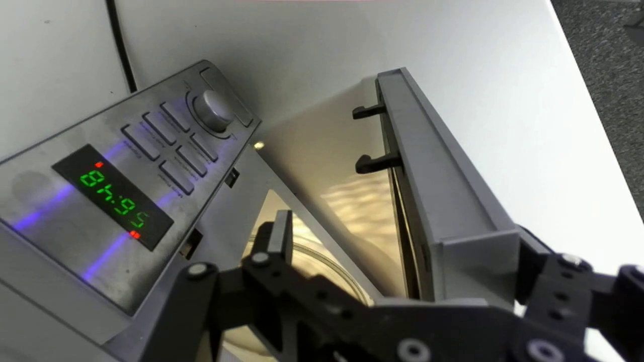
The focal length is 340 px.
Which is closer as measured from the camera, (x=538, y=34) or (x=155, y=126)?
(x=155, y=126)

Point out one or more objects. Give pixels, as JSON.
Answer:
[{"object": "door", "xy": [446, 161]}]

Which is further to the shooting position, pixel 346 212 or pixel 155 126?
pixel 346 212

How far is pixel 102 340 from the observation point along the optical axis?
0.477 ft

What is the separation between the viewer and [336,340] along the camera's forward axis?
77 mm

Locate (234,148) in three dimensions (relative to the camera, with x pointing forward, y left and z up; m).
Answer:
(0.276, 0.066, 0.026)

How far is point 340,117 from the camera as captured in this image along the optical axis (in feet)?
1.17

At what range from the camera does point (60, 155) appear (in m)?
0.15

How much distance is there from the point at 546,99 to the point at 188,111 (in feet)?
1.06

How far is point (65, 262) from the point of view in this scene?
13.1 centimetres

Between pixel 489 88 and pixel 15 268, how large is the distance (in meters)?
0.36

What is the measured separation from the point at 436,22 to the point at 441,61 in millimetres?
34

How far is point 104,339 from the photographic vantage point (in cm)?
14.5

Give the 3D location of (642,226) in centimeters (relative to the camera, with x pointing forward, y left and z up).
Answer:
(39.0, -36.9, -5.2)

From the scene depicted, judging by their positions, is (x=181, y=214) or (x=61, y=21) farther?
(x=61, y=21)

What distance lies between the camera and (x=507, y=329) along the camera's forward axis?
79 mm

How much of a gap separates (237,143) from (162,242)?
128 millimetres

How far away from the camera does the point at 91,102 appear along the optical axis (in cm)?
36.9
